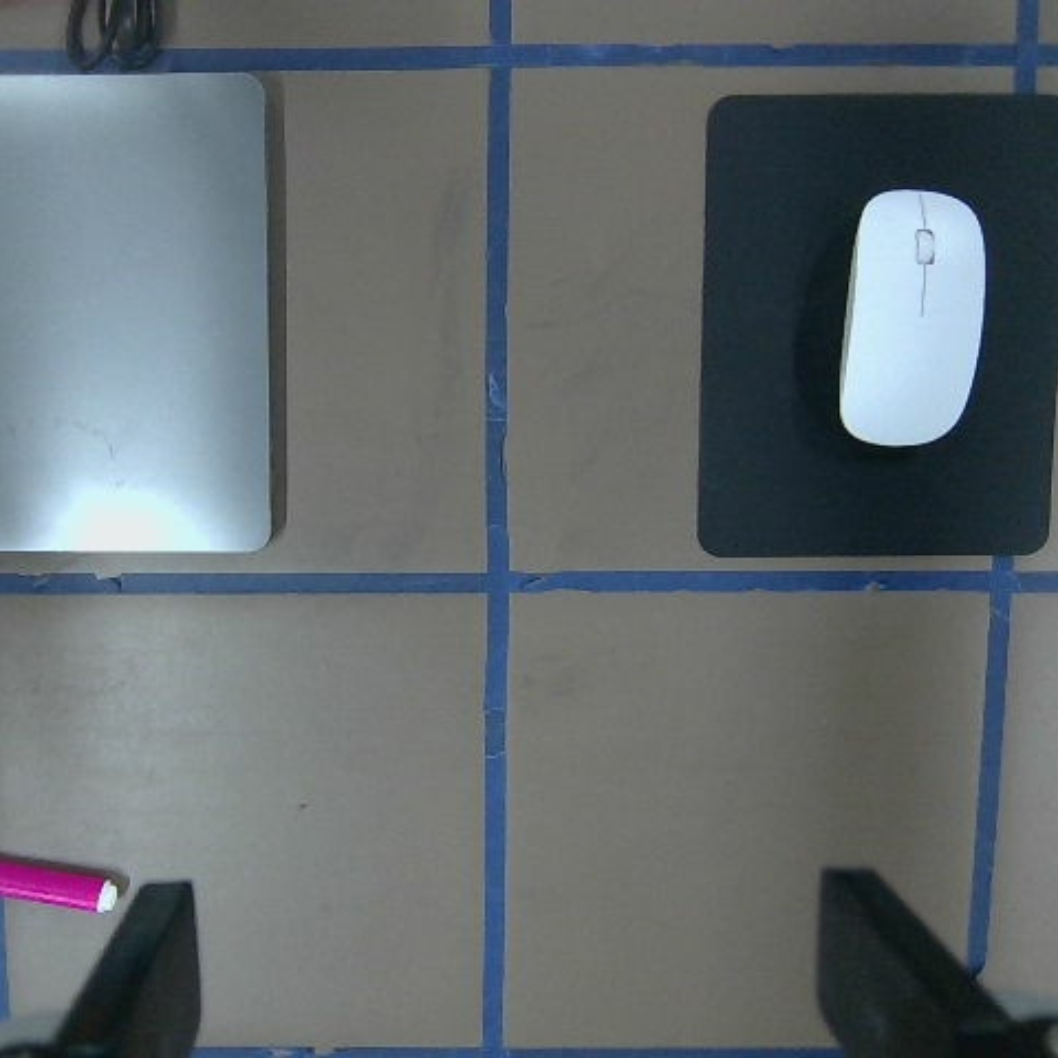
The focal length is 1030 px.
Q: How wide does the hand have to open to take the mouse at pixel <913, 329>? Round it.
A: 6 centimeters
Q: How much does the mouse at pixel <913, 329> measure along its longest side? Round it.
A: 11 centimeters
Q: How far back from the lens is the mouse at pixel <913, 329>? Round it.
A: 44 centimeters
